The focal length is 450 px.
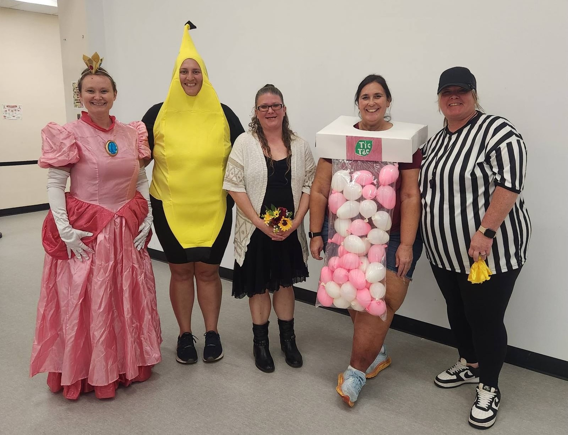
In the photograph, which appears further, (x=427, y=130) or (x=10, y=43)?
(x=10, y=43)

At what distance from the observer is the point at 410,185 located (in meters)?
1.97

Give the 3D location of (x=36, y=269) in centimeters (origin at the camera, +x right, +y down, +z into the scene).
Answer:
(-227, 48, 413)

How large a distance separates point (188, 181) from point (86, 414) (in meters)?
1.18

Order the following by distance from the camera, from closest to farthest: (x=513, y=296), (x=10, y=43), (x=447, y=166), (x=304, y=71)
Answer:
(x=447, y=166), (x=513, y=296), (x=304, y=71), (x=10, y=43)

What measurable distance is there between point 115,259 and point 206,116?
85 cm

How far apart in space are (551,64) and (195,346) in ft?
7.89

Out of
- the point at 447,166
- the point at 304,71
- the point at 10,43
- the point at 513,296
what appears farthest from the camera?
the point at 10,43

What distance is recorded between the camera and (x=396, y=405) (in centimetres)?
210

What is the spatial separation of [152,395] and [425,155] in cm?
174

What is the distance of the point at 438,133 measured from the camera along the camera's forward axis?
6.79ft

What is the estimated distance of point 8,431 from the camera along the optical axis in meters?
1.94

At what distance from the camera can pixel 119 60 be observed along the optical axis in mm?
4355

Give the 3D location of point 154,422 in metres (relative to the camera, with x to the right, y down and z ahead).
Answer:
(-0.57, 0.91, 1.99)

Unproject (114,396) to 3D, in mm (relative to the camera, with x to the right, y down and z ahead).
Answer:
(-820, 863, 2168)

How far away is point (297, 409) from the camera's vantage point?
2064 millimetres

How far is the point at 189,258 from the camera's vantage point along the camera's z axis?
235cm

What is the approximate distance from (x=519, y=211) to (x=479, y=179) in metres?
0.26

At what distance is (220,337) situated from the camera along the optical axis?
9.12 ft

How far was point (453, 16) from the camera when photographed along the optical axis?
7.85 feet

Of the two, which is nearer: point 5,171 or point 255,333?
point 255,333

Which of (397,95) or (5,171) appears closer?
(397,95)

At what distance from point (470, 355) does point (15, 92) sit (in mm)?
6749
